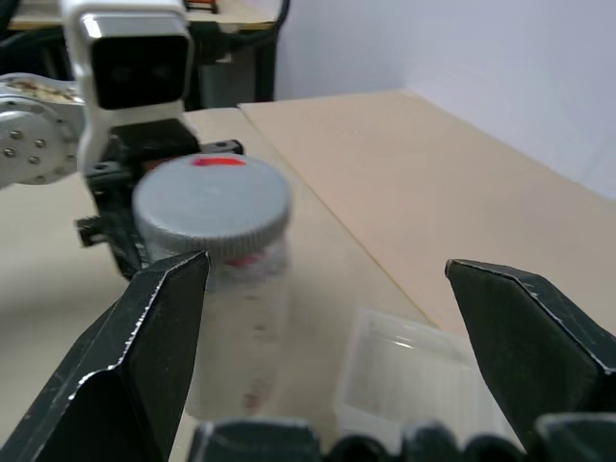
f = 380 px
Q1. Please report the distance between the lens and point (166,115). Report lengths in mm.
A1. 188 millimetres

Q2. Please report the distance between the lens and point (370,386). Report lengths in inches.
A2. 10.9 inches

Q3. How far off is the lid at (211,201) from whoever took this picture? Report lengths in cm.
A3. 11.8 centimetres

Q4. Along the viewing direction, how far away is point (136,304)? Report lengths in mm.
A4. 67 millimetres

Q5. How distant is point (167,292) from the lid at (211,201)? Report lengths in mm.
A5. 50 millimetres

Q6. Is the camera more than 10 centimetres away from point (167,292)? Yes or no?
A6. No

